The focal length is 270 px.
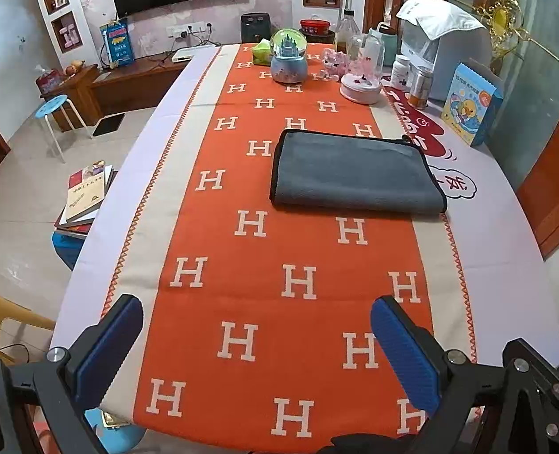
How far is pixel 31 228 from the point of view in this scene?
1302 mm

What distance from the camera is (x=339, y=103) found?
2.003 feet

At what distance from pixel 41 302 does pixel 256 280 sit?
1.47 metres

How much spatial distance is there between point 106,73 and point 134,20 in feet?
1.86

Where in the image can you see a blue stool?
[52,104]

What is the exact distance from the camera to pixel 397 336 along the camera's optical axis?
0.300 feet

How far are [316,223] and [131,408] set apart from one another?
1.202 feet

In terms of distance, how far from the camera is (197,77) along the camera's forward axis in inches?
28.19

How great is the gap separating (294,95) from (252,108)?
0.12 meters

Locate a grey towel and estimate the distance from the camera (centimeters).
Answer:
(356,175), 44.6 centimeters

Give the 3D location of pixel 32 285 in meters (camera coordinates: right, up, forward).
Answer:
(-1.423, -0.362, 1.074)

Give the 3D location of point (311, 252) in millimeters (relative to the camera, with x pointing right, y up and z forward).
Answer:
(45, -35, 380)

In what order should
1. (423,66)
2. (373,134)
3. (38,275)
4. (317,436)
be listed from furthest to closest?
(38,275) → (423,66) → (373,134) → (317,436)

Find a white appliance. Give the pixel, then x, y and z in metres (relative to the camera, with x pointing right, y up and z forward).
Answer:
(441, 40), at (0.436, 0.474, 0.488)

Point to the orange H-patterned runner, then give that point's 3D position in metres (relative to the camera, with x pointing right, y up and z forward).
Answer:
[277, 274], at (-0.002, -0.063, 0.360)

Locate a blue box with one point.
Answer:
(469, 106)

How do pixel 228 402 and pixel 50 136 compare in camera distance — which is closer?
pixel 228 402

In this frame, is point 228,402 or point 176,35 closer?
point 228,402

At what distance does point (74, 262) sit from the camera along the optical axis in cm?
75.2

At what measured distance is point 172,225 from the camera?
403mm

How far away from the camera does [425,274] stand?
0.36 meters

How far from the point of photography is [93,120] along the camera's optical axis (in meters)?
1.91
